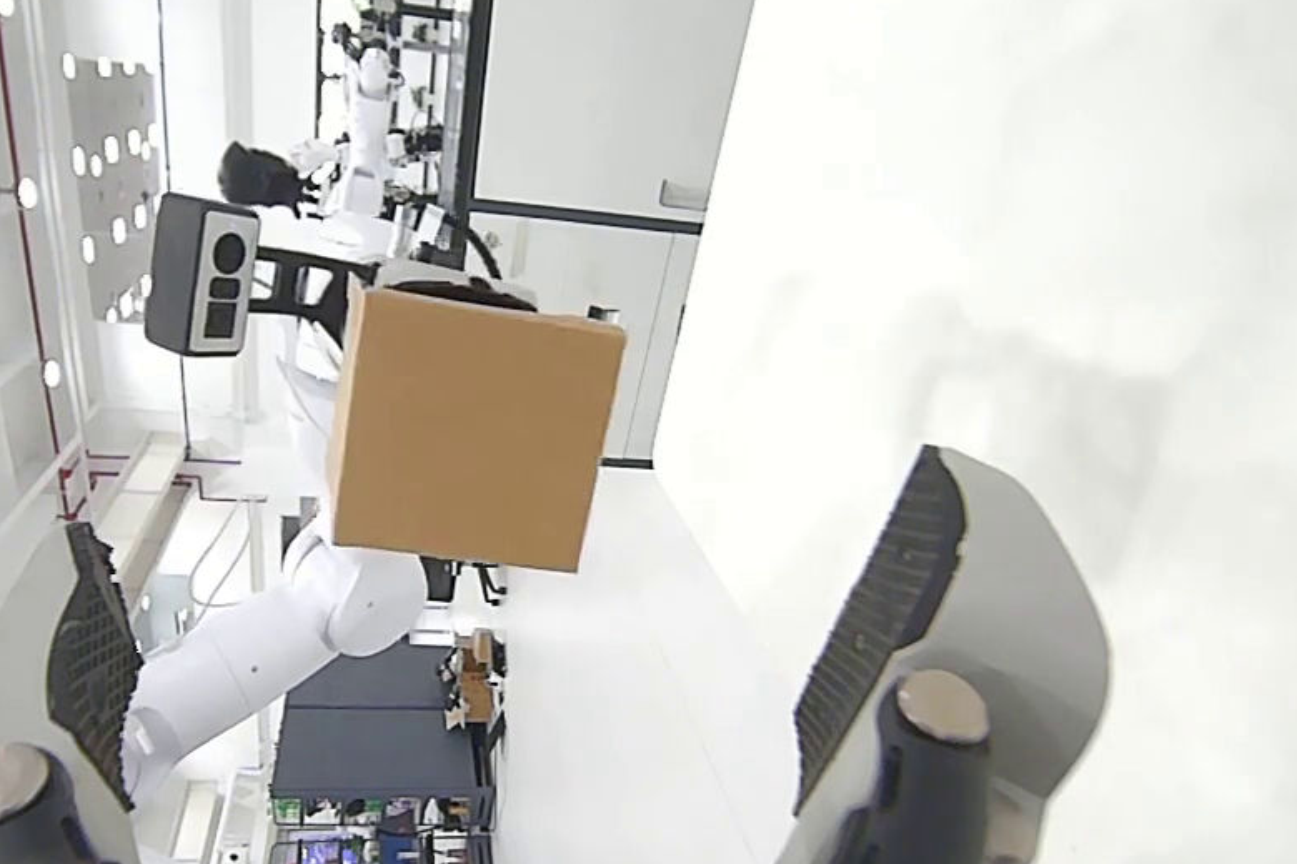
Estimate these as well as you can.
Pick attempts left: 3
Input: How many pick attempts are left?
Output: 3 pick attempts
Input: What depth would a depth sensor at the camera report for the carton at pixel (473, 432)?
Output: Around 25.2 cm.
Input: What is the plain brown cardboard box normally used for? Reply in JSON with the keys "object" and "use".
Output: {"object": "cardboard box", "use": "packing, storing or shipping things"}
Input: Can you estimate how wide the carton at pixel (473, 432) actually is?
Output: Probably around 8.6 cm.
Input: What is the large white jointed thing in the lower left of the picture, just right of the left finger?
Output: It is part of a white robot arm.
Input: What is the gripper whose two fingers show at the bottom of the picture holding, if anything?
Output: It isn't holding anything; its fingers are open and apart.
